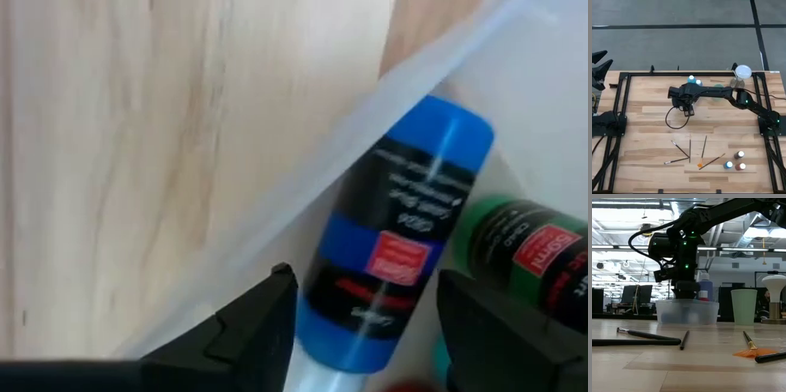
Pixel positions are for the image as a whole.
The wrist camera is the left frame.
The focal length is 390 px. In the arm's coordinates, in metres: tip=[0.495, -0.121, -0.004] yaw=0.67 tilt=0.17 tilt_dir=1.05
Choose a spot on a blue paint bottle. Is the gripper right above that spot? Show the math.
Blue paint bottle: at (394, 245)
Where the gripper would land: (371, 285)
Gap right in the image ≈ 0.002 m
Gap up in the image ≈ 0.016 m
Image right, in the arm's axes = (cos(yaw), sin(yaw)) = (cos(0.67), sin(0.67)) = (0.784, 0.621)
Image up, in the arm's axes = (-sin(yaw), cos(yaw)) = (-0.621, 0.784)
Move = gap right · image right + gap up · image up = 0.002 · (0.784, 0.621) + 0.016 · (-0.621, 0.784) = (-0.008, 0.014) m
New position = tip + move = (0.495, -0.121) + (-0.008, 0.014) = (0.487, -0.107) m
Distance to move = √((-0.008)² + 0.014²) = 0.016 m
Lined up (within 0.02 m)? 0.016 < 0.02, so yes
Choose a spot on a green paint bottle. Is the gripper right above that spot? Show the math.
Green paint bottle: at (571, 276)
Where the gripper would land: (371, 285)
Gap right in the image ≈ 0.035 m
Gap up in the image ≈ 0.014 m
Image right, in the arm's axes = (cos(yaw), sin(yaw)) = (cos(0.67), sin(0.67)) = (0.784, 0.621)
Image up, in the arm's axes = (-sin(yaw), cos(yaw)) = (-0.621, 0.784)
Move = gap right · image right + gap up · image up = 0.035 · (0.784, 0.621) + 0.014 · (-0.621, 0.784) = (0.019, 0.033) m
New position = tip + move = (0.495, -0.121) + (0.019, 0.033) = (0.514, -0.088) m
Distance to move = √(0.019² + 0.033²) = 0.038 m
Lined up (within 0.02 m)? 0.038 ≥ 0.02, so no
